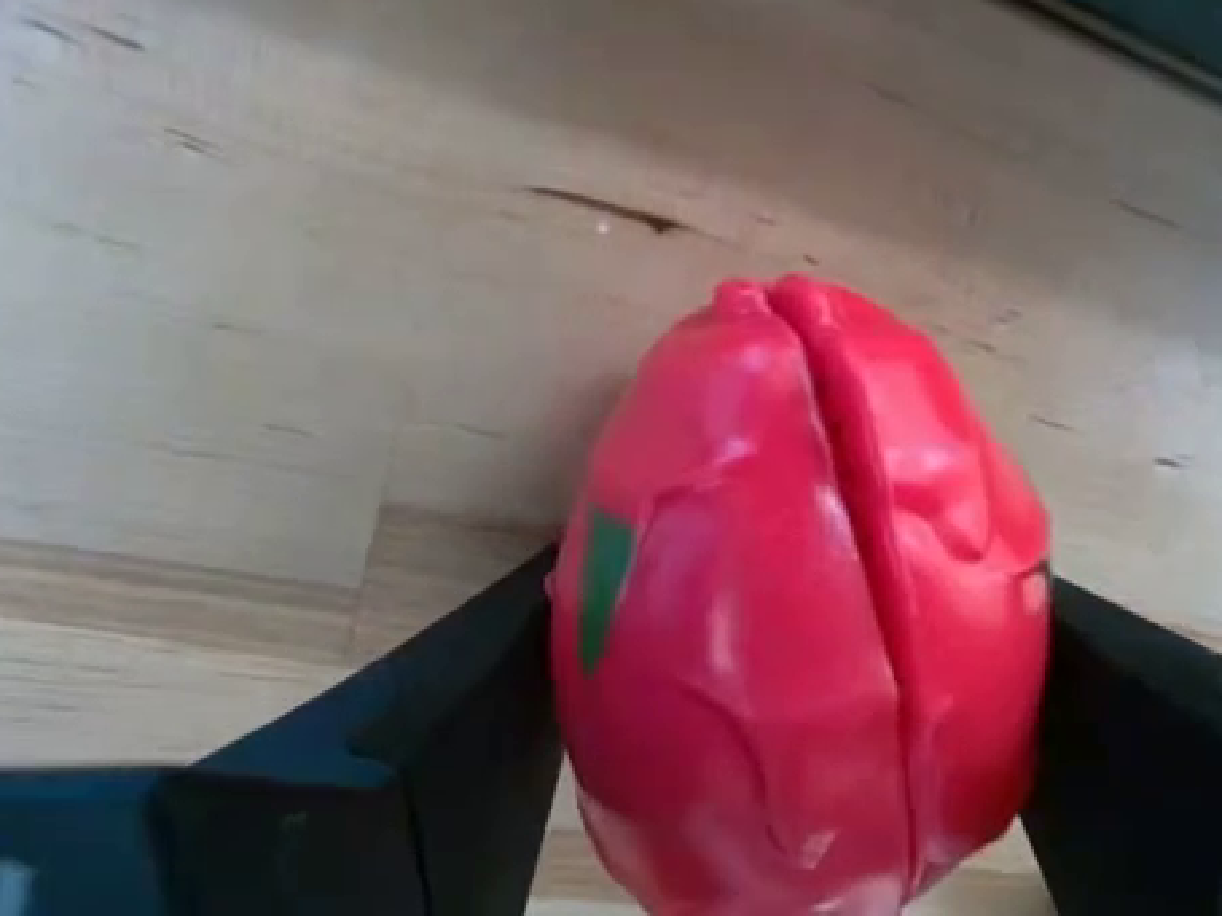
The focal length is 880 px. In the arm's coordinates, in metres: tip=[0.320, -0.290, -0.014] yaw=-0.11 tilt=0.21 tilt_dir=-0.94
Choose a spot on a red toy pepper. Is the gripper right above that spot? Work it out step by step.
Red toy pepper: pixel (796, 584)
Spot straight below the gripper: (780, 584)
Gap right in the picture ≈ -0.007 m
Gap up in the picture ≈ 0.024 m
Picture right, in the arm's axes = (cos(yaw), sin(yaw)) = (cos(-0.11), sin(-0.11)) = (0.994, -0.110)
Picture up, in the arm's axes = (-sin(yaw), cos(yaw)) = (0.110, 0.994)
Move = gap right × picture right + gap up × picture up = -0.007 × (0.994, -0.110) + 0.024 × (0.110, 0.994) = (-0.004, 0.025) m
Target = tip + move = (0.320, -0.290) + (-0.004, 0.025) = (0.316, -0.265) m
Length of the move = √((-0.004)² + 0.025²) = 0.025 m
Lined up (within 0.02 m)? 0.025 ≥ 0.02, so no
